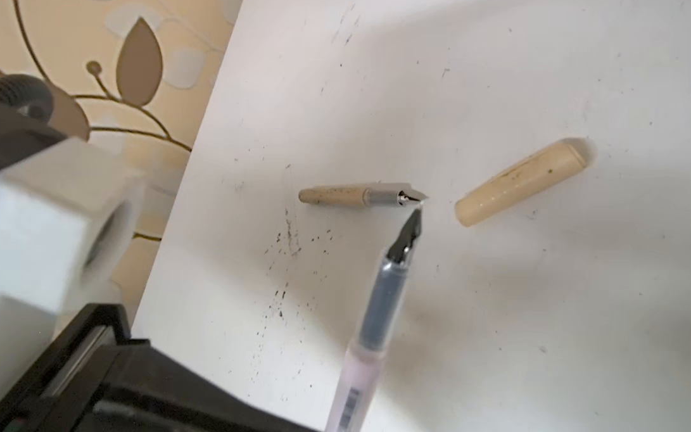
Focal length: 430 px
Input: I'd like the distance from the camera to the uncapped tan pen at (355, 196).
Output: It's 10.8 in away.
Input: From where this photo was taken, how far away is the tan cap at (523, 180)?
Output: Estimated at 7.2 in.
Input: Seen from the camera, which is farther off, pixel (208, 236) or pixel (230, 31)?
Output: The more distant is pixel (230, 31).
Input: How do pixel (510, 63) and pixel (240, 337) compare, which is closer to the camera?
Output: Pixel (510, 63) is closer.
